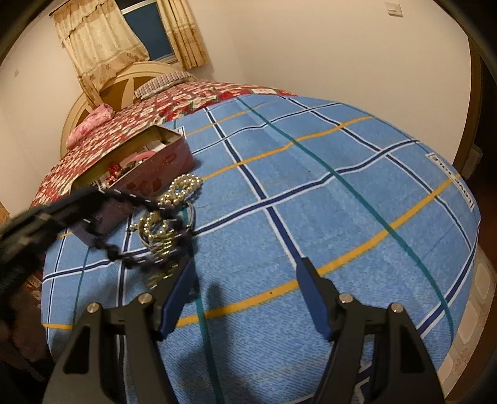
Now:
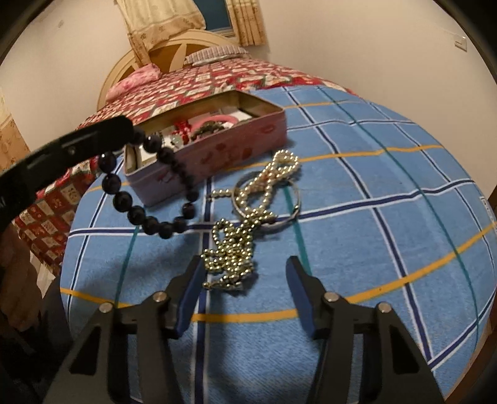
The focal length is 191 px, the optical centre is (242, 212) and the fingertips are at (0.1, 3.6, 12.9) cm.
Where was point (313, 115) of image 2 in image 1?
[225, 129]
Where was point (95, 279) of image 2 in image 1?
[61, 312]
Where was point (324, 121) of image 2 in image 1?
[234, 131]
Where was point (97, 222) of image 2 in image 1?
[59, 266]
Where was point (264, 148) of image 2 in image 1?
[172, 176]
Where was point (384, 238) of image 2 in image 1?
[278, 237]
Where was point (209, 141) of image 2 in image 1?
[120, 183]
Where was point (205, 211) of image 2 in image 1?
[125, 243]
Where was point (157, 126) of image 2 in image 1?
[96, 175]
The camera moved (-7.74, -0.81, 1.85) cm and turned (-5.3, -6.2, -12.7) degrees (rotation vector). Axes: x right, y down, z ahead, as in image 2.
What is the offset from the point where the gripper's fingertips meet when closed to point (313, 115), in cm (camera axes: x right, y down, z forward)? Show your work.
In image 1: (225, 129)
Lens distortion: too large to triangulate
Depth ~ 26.4 cm
Right of the camera ~ 11.6 cm
Down from the camera ~ -15.7 cm
Offset = (right, down, depth) - fingertips = (11.6, -15.7, 26.4) - (0.1, 3.6, 12.9) = (11.5, -19.3, 13.5) cm
Between the fingers? no
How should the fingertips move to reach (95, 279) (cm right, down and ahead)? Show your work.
In image 1: (61, 312)
Lens distortion: too large to triangulate
Depth ~ 13.5 cm
Right of the camera ~ -14.3 cm
Down from the camera ~ 6.5 cm
Offset = (right, down, depth) - fingertips = (-14.3, 6.5, 13.5) - (0.1, 3.6, 12.9) = (-14.4, 2.9, 0.6) cm
Between the fingers? no
